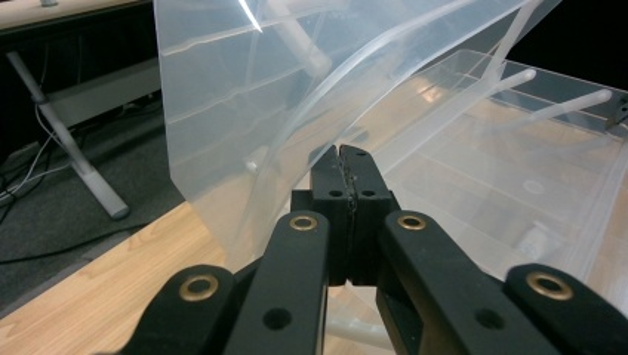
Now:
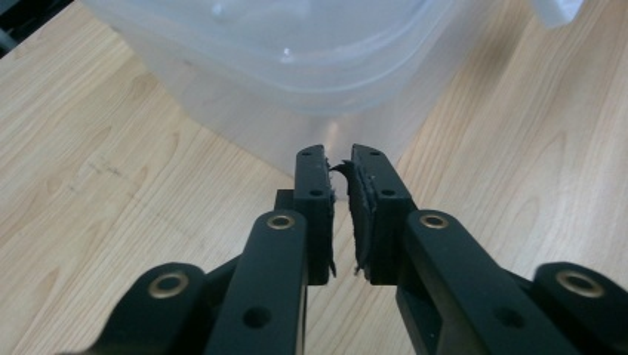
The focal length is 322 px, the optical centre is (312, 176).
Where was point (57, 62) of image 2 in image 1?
[165, 265]
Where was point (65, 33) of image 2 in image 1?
[176, 233]
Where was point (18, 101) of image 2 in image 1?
[125, 301]
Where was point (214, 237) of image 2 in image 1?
out of view
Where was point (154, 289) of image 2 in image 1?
on the gripper
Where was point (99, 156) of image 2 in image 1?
out of view
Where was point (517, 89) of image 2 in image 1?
out of view
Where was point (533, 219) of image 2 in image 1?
out of view
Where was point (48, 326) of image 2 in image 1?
out of view
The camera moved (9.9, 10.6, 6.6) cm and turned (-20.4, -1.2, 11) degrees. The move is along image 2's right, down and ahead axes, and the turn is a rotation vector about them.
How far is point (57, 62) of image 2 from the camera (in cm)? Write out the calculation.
Match in image 1: (165, 265)
Lens distortion: small
With the camera's turn undone = (165, 265) rotated by (20.4, 1.2, -11) degrees = (187, 173)
Shift in x = 187 − 57 = 130 px
Pixels from centre = 187 − 312 = -125 px
Depth = (focal length × move right − pixels from centre × move ahead) ÷ shift = (322 × 9.9 − (-125) × 6.6) ÷ 130 = (3187.8 − (-825)) ÷ 130 = 4012.8 ÷ 130 = 30.9 cm
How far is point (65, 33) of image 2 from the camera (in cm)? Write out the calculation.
Match in image 1: (176, 233)
Lens distortion: small
With the camera's turn undone = (176, 233) rotated by (20.4, 1.2, -11) degrees = (188, 142)
Shift in x = 188 − 65 = 123 px
Pixels from centre = 188 − 312 = -124 px
Depth = (focal length × move right − pixels from centre × move ahead) ÷ shift = (322 × 9.9 − (-124) × 6.6) ÷ 123 = (3187.8 − (-818.4)) ÷ 123 = 4006.2 ÷ 123 = 32.6 cm
